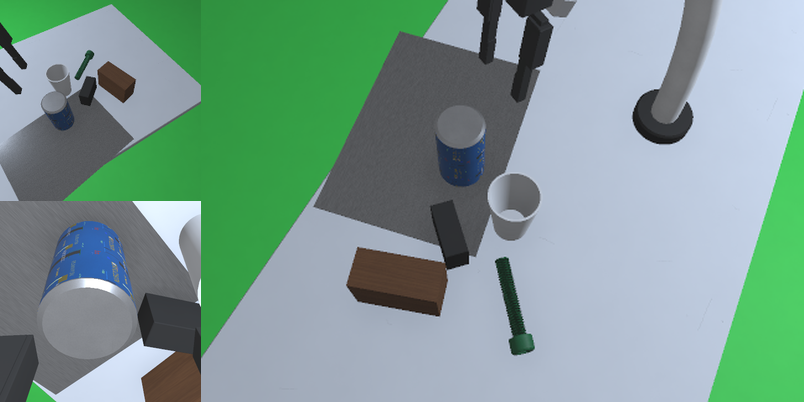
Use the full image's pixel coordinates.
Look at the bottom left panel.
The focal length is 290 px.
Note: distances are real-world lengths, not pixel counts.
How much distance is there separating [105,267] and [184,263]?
14.1 cm

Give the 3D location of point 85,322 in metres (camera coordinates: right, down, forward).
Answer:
(-0.010, 0.014, 0.185)

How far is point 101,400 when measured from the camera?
1.361ft

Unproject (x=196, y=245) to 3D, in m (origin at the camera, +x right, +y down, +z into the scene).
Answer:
(0.076, -0.044, 0.227)

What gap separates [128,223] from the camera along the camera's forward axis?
0.28m

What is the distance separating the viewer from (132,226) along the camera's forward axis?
276mm

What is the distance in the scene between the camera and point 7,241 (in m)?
0.28

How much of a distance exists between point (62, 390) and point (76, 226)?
240 mm

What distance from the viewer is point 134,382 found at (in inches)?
15.58

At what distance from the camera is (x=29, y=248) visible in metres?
0.29

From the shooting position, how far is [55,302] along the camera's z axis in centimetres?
17.6

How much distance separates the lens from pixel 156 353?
36.8 centimetres
